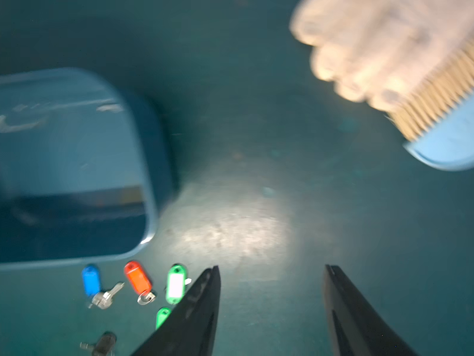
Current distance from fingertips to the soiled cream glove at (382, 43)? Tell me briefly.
About 21.9 centimeters.
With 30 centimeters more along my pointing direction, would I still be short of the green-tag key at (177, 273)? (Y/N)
N
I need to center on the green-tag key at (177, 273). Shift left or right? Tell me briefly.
Should be left.
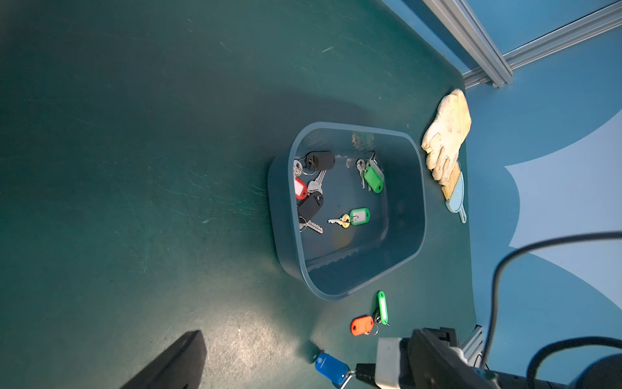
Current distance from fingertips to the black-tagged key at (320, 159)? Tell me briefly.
About 21.3 centimeters.
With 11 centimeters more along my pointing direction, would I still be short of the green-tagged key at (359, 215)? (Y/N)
Y
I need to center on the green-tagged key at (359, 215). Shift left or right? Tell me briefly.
Should be right.
